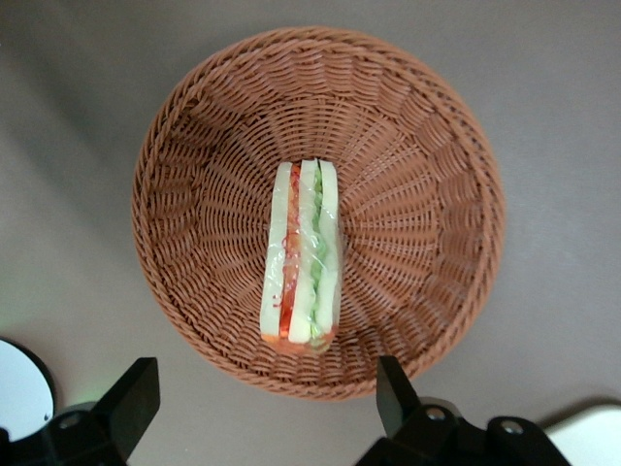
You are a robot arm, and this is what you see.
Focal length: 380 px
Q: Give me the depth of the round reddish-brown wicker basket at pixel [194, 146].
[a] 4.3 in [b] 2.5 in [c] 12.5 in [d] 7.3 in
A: c
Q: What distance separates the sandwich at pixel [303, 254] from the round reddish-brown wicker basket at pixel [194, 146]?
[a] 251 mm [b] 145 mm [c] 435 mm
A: b
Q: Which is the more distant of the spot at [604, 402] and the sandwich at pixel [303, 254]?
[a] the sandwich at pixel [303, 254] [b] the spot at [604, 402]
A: b
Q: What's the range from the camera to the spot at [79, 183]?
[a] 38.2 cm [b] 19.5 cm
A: a
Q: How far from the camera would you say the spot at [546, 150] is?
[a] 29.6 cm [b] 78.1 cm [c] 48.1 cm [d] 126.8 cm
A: a
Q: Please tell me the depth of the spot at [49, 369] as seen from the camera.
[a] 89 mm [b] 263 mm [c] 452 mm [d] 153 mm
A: c
